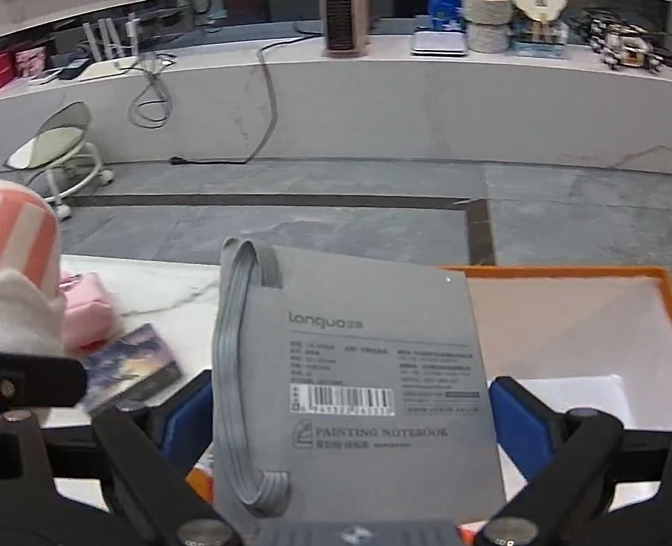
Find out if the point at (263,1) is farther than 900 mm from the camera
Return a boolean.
True
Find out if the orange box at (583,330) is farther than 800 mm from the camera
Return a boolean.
False
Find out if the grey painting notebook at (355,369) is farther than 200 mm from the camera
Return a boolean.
False
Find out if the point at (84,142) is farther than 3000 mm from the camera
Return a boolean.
False
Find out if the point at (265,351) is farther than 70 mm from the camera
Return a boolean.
True
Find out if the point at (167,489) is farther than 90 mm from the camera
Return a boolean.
False
